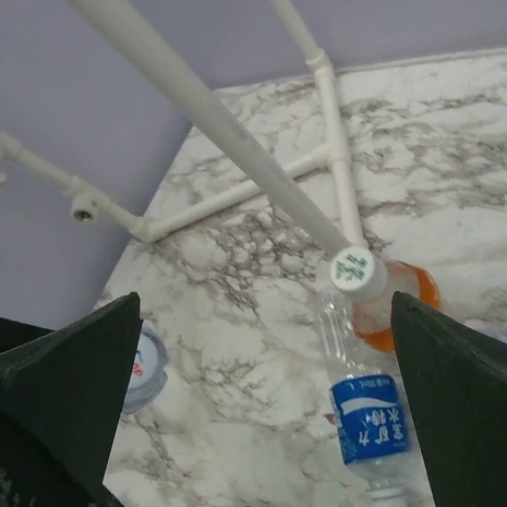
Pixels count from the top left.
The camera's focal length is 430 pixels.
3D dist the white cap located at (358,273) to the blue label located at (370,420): 19 cm
